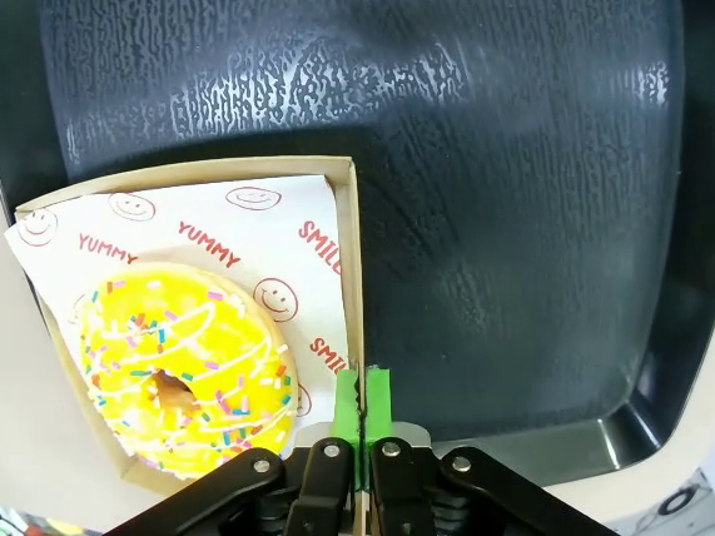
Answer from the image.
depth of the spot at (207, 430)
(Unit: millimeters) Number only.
155
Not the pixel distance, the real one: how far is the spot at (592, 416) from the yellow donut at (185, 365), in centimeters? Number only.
19.8
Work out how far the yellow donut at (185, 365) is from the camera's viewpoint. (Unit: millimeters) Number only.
144
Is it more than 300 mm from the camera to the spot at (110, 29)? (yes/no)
No
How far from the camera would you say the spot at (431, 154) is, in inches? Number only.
6.0
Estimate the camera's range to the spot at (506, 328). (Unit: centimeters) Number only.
18.4
